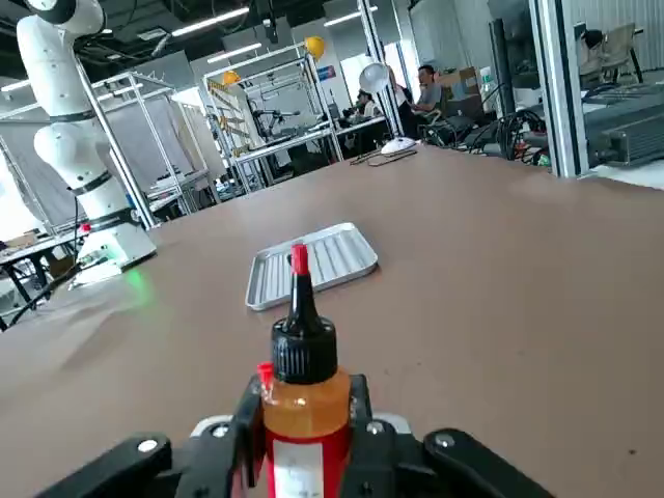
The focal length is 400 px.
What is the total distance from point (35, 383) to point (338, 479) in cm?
61.7

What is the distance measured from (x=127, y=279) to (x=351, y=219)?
57.5 cm

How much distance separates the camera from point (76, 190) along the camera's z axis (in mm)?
1034

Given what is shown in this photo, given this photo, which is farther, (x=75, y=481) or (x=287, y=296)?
(x=287, y=296)

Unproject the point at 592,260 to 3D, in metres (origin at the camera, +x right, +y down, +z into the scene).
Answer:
(0.268, 0.010, 0.412)

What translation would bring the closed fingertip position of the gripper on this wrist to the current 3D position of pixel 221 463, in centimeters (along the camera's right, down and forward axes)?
(-1.8, -0.4, -6.1)

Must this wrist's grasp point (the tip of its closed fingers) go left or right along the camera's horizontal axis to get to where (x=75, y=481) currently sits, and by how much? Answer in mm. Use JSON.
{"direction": "left", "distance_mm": 50}

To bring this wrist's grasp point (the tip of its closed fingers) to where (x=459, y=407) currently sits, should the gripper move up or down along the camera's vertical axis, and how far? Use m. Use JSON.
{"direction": "down", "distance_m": 0.059}

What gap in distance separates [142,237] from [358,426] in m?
1.167

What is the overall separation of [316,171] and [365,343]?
4.509ft

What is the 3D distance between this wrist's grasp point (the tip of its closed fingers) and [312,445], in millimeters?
35

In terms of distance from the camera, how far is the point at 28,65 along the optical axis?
95.1 centimetres

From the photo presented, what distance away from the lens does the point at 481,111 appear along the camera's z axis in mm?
1455

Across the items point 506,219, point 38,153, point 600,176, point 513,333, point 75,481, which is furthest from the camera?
point 38,153

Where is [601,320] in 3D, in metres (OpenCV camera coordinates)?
(0.220, 0.057, 0.327)

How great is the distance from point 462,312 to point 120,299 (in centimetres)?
72.0

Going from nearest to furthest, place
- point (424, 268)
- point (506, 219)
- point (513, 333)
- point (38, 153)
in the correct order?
point (513, 333), point (424, 268), point (506, 219), point (38, 153)

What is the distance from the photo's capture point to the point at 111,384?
1.604 ft

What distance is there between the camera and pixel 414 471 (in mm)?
97

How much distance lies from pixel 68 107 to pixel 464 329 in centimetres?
106.9

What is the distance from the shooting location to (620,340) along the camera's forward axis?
0.984 feet

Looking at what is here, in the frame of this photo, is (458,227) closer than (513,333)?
No

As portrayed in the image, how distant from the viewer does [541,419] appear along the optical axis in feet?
0.847

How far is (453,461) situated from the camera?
9.3cm

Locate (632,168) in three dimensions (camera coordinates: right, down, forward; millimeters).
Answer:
(482, -133, 643)

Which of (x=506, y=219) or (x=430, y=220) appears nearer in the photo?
(x=506, y=219)

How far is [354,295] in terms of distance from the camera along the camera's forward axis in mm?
513
